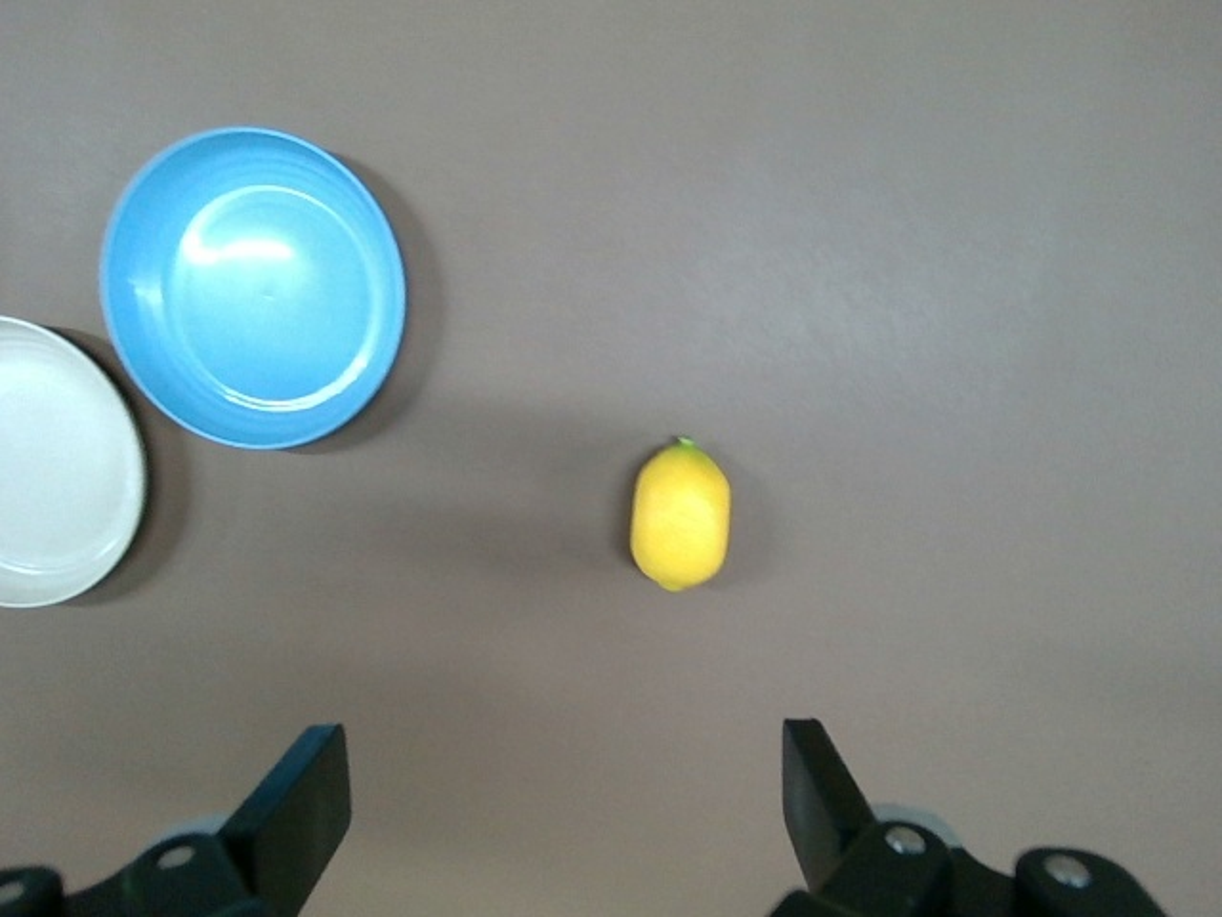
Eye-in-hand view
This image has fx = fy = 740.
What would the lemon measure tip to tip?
About 9.2 cm, I think.
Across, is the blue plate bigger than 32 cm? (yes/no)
no
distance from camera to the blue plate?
Approximately 47.9 cm.
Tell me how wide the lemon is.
Around 5.7 cm, I'd say.
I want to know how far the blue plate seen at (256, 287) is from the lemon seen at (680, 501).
Around 30.8 cm.
